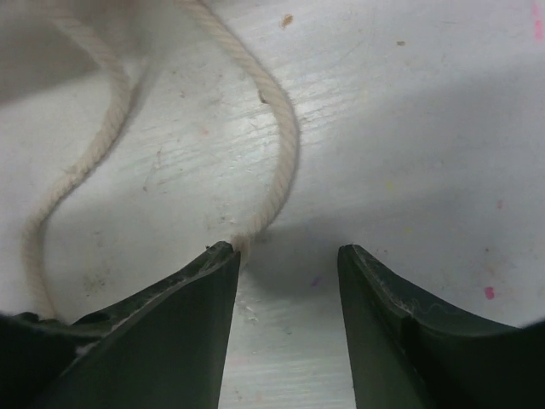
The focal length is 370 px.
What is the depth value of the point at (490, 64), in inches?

Approximately 4.9 in.

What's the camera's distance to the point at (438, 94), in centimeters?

Approximately 13.1 cm.

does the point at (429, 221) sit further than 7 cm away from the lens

Yes.

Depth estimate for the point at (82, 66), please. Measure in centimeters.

Approximately 16.0 cm.

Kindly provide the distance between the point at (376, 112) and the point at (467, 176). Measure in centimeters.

Approximately 4.2 cm.

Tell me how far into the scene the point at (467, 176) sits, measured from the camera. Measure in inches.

Approximately 5.3 in.

